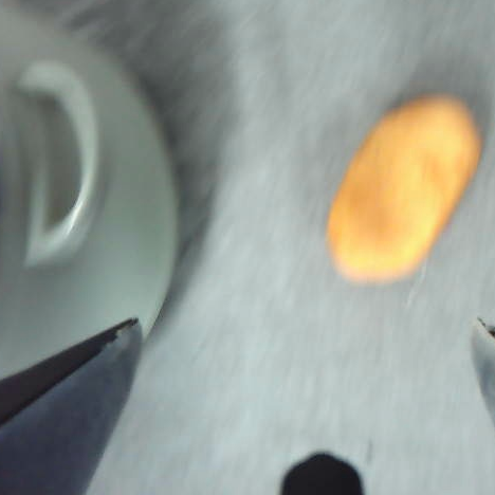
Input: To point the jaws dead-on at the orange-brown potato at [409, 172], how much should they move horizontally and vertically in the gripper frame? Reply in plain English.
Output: It's 4.2 cm right and 2.3 cm up.
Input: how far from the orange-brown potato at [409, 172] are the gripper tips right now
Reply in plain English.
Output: Looks like 10.6 cm.
